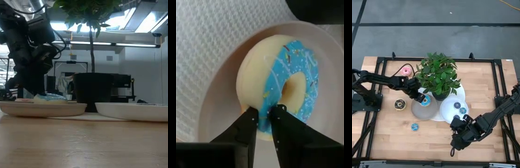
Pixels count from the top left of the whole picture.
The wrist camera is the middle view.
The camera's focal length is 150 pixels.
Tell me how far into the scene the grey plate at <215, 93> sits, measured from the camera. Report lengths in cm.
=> 11.1 centimetres
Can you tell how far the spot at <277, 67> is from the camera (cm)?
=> 10.1 centimetres
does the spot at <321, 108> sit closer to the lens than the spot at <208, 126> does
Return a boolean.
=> False
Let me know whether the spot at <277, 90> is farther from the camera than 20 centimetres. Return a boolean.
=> False
